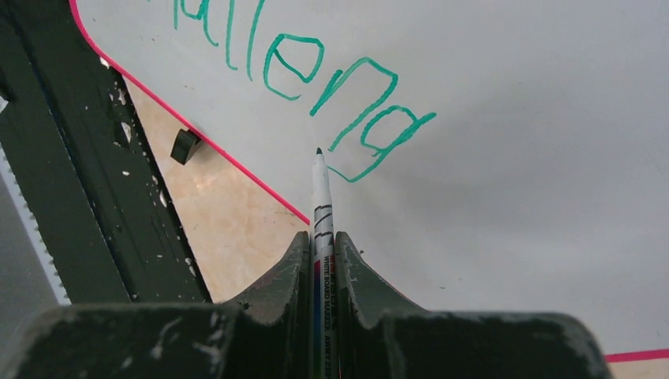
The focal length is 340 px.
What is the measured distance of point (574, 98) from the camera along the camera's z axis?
125 millimetres

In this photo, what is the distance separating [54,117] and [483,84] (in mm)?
339

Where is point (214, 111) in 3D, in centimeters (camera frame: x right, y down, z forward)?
(-8.5, -5.6, 23.8)

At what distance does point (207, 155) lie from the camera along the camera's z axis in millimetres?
292

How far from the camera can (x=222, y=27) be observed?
0.19 m

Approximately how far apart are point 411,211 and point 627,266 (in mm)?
105

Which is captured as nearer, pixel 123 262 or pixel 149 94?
pixel 149 94

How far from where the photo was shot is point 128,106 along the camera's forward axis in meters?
0.29

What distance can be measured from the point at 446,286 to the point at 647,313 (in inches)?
4.03

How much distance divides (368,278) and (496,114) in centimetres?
9.7

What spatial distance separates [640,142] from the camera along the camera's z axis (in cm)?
12.4

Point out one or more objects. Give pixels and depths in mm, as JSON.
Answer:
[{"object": "marker", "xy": [320, 197], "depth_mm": 150}]

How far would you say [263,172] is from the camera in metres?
0.26

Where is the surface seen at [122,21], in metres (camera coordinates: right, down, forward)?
(-0.142, -0.114, 0.225)

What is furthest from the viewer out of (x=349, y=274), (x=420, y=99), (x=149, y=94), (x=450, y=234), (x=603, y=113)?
(x=149, y=94)

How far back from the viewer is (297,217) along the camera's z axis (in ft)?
0.96

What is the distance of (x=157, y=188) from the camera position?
296mm

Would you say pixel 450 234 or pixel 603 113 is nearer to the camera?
pixel 603 113
